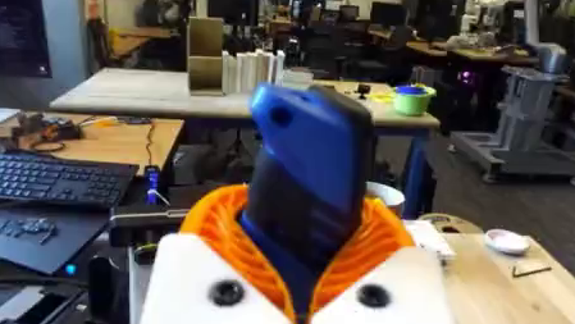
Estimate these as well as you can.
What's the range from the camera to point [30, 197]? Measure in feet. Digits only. 2.8
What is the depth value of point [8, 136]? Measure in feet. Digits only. 4.3
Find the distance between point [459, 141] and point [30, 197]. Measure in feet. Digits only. 10.7
